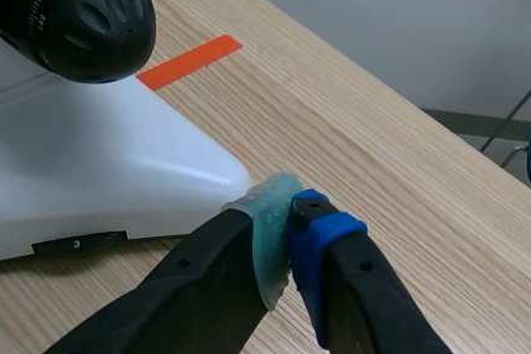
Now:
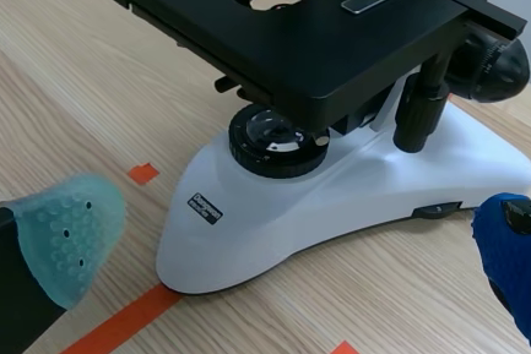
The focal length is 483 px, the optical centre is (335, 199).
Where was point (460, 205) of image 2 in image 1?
[125, 235]
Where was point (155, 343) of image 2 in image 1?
out of view
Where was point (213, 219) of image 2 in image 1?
out of view
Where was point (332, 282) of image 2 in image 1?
out of view
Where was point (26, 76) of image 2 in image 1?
out of view
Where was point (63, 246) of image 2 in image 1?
on the gripper
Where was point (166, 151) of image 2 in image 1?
out of view
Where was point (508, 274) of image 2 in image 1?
on the gripper
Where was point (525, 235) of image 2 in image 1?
on the gripper
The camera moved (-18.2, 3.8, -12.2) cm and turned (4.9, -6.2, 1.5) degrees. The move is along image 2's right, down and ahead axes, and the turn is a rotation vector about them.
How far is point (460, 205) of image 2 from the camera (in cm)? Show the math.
Same point in image 1: (125, 235)
Lens distortion: small
Without the rotation = (125, 235) rotated by (-4.9, 6.2, -1.5) degrees = (184, 279)
Shift in x = 184 − 460 = -276 px
Pixels from centre = 184 − 335 = -151 px
Depth = (focal length × move right − pixels from centre × move ahead) / shift = (483 × (-18.2) − (-151) × (-12.2)) / (-276) = (-8790.6 − 1842.2) / (-276) = -10632.8 / (-276) = 38.5 cm
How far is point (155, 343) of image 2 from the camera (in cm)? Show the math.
Same point in image 1: out of view, so can't triangulate
Depth by eye ≈ 29.4 cm
